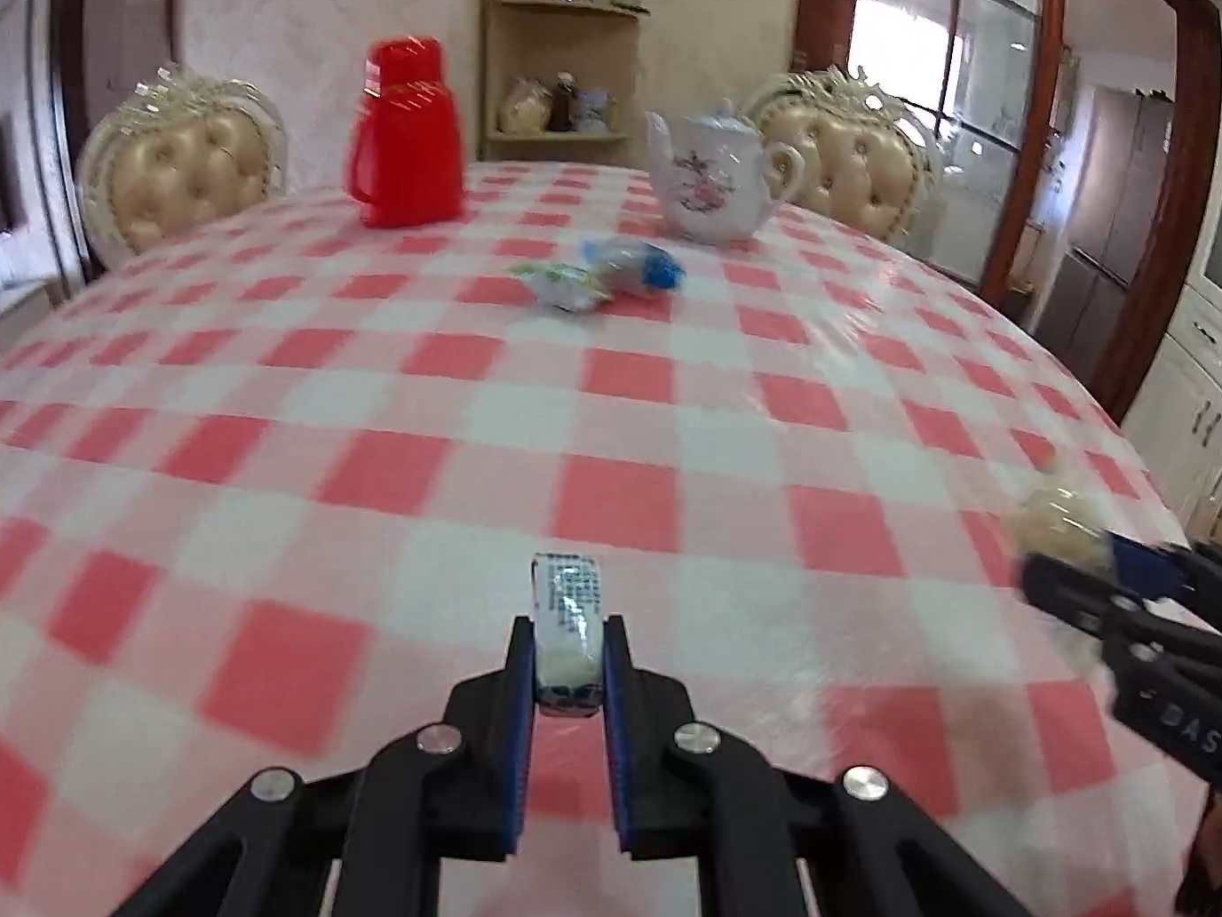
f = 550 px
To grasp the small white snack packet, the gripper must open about 1.5 cm.
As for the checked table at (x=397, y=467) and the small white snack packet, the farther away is the checked table.
